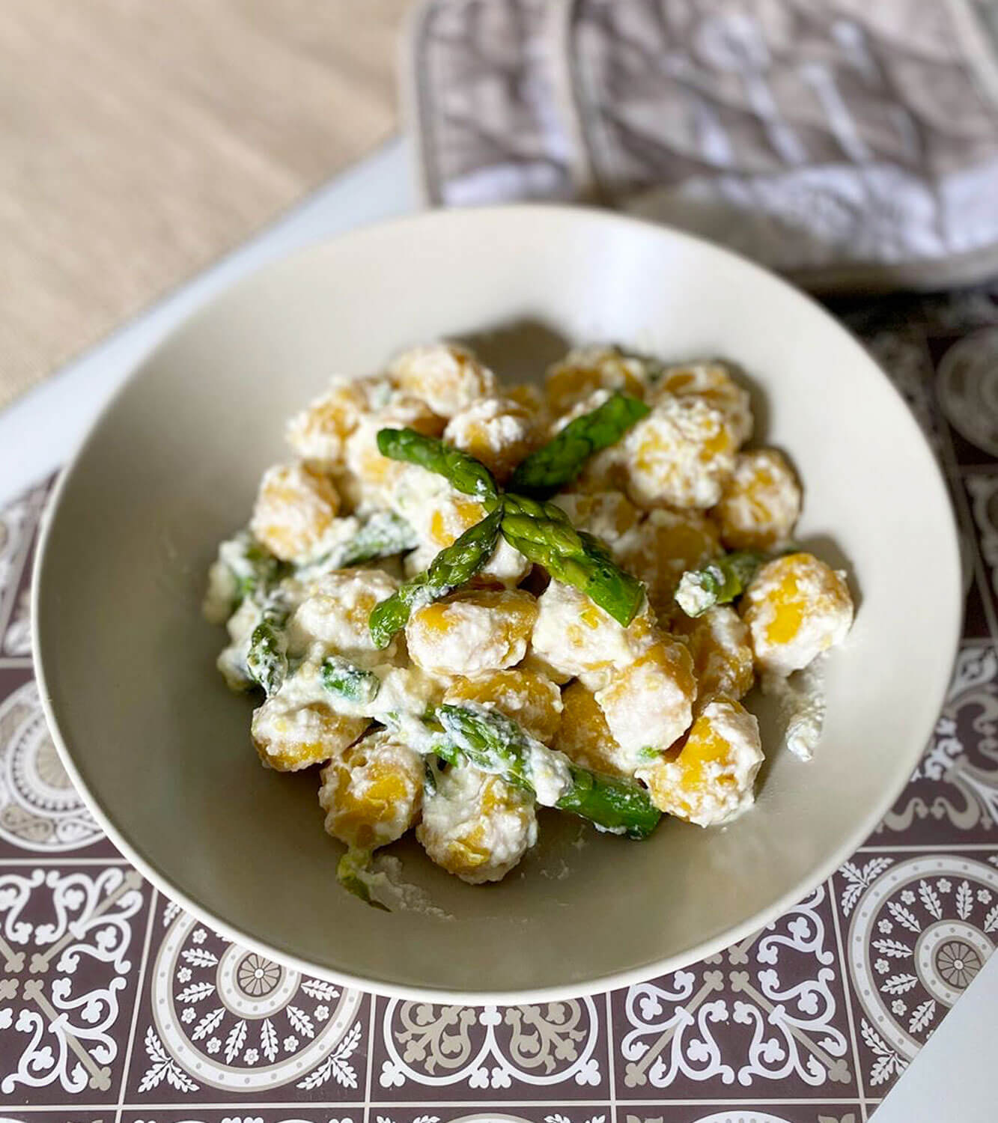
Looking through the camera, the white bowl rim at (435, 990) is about fourteen inches away.
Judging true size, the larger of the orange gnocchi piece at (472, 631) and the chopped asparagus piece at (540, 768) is the chopped asparagus piece.
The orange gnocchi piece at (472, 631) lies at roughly fifteen inches from the camera.
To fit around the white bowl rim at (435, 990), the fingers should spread eight inches.
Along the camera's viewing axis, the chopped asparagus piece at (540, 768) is fifteen inches out.
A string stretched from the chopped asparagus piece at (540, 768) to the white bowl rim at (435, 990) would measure two inches.
